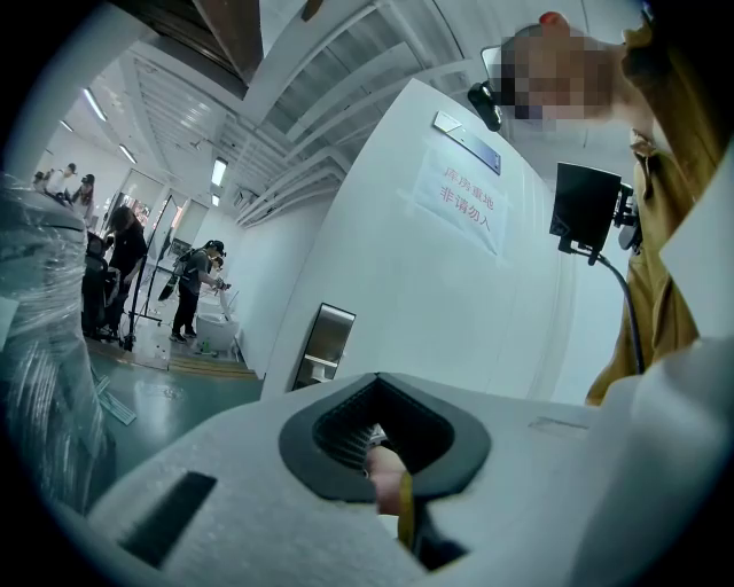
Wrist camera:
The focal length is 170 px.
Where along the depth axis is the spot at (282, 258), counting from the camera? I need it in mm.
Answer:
2439 mm
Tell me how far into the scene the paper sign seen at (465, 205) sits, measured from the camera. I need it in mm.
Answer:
387 mm
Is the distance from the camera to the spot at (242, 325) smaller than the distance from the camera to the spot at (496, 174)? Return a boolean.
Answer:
false
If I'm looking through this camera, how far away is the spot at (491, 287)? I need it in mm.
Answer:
410 mm
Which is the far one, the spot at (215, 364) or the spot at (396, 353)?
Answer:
the spot at (215, 364)
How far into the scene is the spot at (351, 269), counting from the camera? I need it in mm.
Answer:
312 mm
